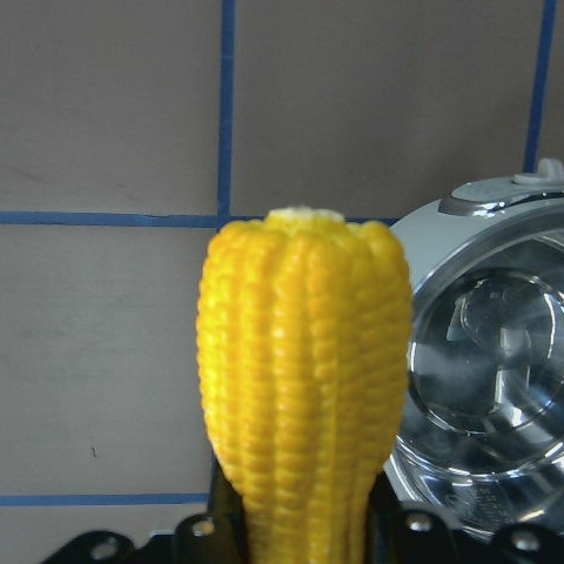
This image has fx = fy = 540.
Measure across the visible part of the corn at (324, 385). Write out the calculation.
Actual span ≈ 4.8 cm
Edge pixels: (201, 385), (405, 385)
Apparent span = 405 − 201 = 204 px
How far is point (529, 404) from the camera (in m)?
0.424
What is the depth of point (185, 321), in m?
0.436
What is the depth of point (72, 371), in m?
0.438
